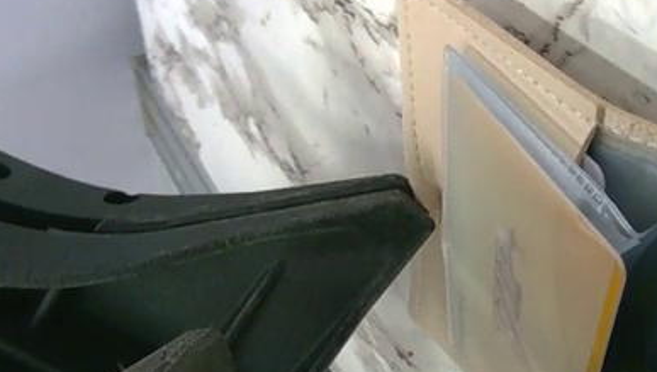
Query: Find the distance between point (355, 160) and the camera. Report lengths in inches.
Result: 9.2 inches
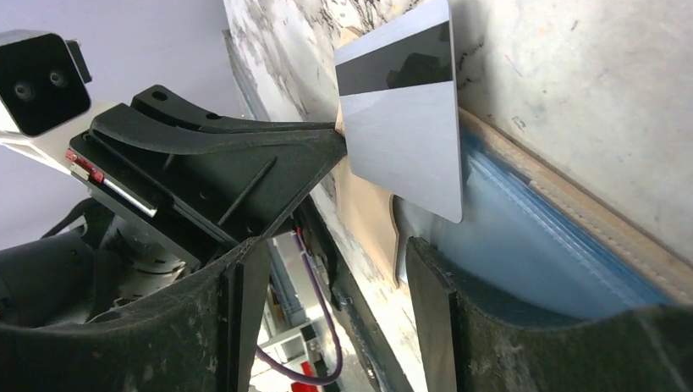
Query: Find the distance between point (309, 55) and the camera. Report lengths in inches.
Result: 8.0 inches
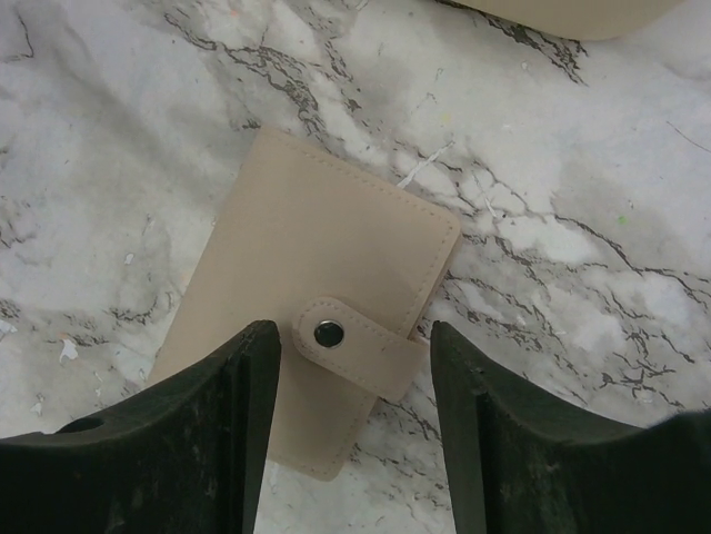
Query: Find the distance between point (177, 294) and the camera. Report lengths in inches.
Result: 7.1 inches
